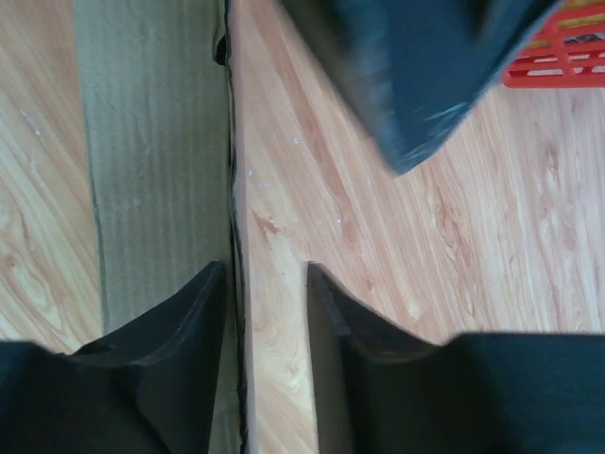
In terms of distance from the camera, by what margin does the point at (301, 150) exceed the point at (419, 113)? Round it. It's 0.19 m farther away.
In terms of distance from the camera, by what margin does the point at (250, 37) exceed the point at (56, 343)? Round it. It's 0.04 m farther away.
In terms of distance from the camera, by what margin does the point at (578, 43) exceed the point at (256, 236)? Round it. It's 0.05 m farther away.
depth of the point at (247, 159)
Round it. Somewhere near 0.25 m.
